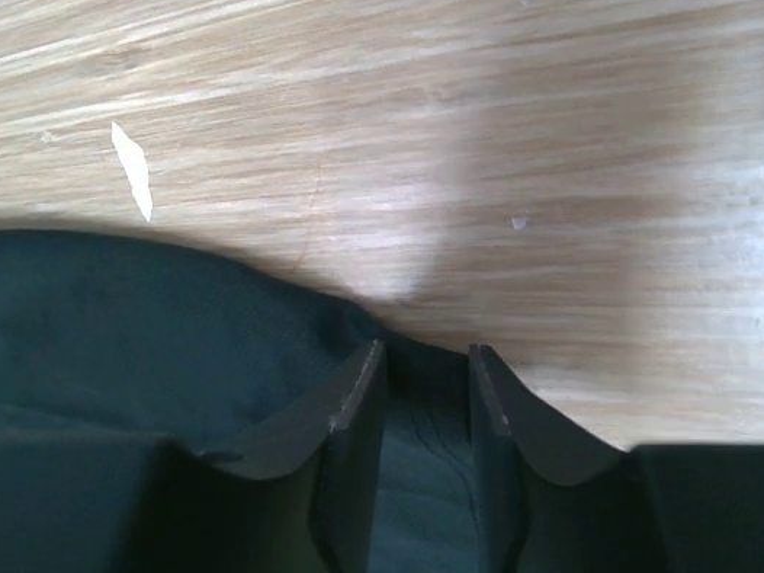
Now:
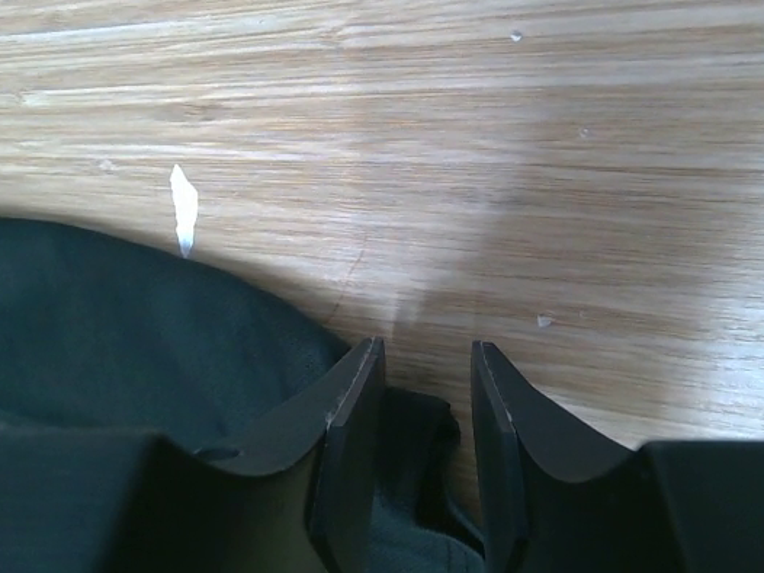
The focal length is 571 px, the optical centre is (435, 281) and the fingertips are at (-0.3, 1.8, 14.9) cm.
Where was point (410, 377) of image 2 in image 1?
[392, 304]
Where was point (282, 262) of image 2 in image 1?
[242, 207]
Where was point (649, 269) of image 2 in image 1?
[623, 145]
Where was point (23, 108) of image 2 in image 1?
out of view
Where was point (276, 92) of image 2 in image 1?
[192, 21]
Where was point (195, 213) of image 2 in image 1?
[145, 171]
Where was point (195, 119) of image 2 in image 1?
[119, 69]
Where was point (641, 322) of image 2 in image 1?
[621, 205]
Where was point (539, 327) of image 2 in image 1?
[515, 230]
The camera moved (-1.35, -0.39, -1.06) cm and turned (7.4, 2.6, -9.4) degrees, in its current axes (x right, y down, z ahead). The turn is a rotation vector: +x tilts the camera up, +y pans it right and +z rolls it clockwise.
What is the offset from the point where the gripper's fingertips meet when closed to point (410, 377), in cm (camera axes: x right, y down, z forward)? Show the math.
Same point in image 1: (392, 304)
Lens distortion: small
Without the rotation = (392, 304) rotated by (-7.4, -2.6, 9.4) degrees = (356, 369)
Shift in x = 356 − 410 = -54 px
Pixels from centre = 356 − 435 = -79 px
Depth = (focal length × move right − pixels from centre × move ahead) / shift = (571 × (-1.35) − (-79) × (-1.06)) / (-54) = (-770.85 − 83.74) / (-54) = -854.59 / (-54) = 15.8 cm
Right of the camera = (x − centre x) × depth / focal length = (410 − 435) × 15.8 / 571 = -0.7 cm
Down from the camera = (y − centre y) × depth / focal length = (377 − 281) × 15.8 / 571 = 2.7 cm
From the fingertips = (right, down, depth) − fingertips = (-0.7, 2.7, 15.8) − (-0.3, 1.8, 14.9) = (-0.4, 0.9, 0.9) cm
Between the fingers? maybe
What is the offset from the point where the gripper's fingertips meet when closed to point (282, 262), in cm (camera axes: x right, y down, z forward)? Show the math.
Same point in image 1: (242, 207)
Lens distortion: small
Without the rotation = (242, 207) rotated by (-7.4, -2.6, 9.4) degrees = (224, 248)
Shift in x = 224 − 282 = -58 px
Pixels from centre = 224 − 435 = -211 px
Depth = (focal length × move right − pixels from centre × move ahead) / shift = (571 × (-1.35) − (-211) × (-1.06)) / (-58) = (-770.85 − 223.66) / (-58) = -994.51 / (-58) = 17.1 cm
Right of the camera = (x − centre x) × depth / focal length = (282 − 435) × 17.1 / 571 = -4.6 cm
Down from the camera = (y − centre y) × depth / focal length = (262 − 281) × 17.1 / 571 = -0.6 cm
From the fingertips = (right, down, depth) − fingertips = (-4.6, -0.6, 17.1) − (-0.3, 1.8, 14.9) = (-4.3, -2.4, 2.2) cm
Between the fingers? no
